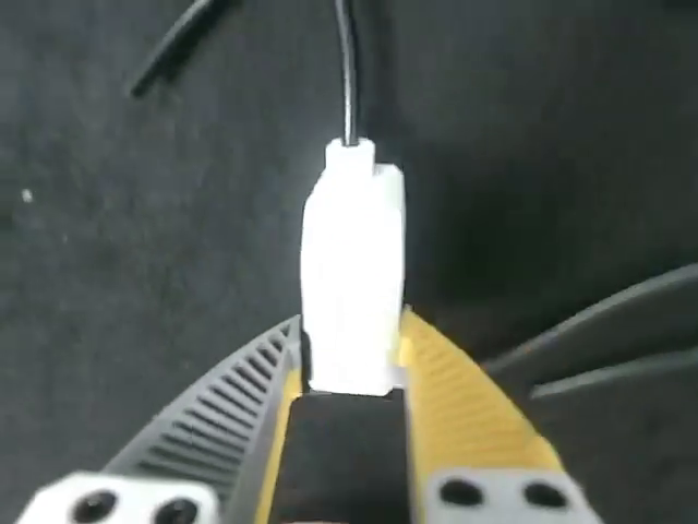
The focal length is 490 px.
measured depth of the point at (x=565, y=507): 0.072 meters
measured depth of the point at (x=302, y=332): 0.119 meters
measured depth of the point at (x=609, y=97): 0.107 meters
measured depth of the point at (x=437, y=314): 0.138 meters
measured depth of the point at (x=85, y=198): 0.123 meters
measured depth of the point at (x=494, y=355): 0.146 meters
